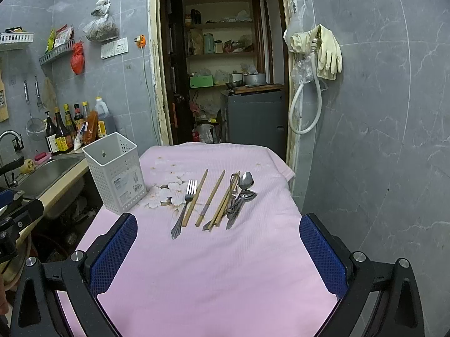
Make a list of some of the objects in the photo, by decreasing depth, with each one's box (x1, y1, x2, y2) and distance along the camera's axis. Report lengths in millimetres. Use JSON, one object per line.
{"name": "green box", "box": [190, 76, 213, 88], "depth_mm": 1968}
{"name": "white plastic jug", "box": [96, 96, 116, 138], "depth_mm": 896}
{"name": "red plastic bag", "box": [70, 41, 85, 75], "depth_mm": 751}
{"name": "cream rubber glove", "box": [290, 25, 320, 55], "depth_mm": 686}
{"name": "cream rubber glove", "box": [317, 25, 342, 80], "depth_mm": 584}
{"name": "metal fork", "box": [171, 180, 197, 239], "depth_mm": 517}
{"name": "white plastic basket", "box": [83, 132, 146, 214], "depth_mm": 372}

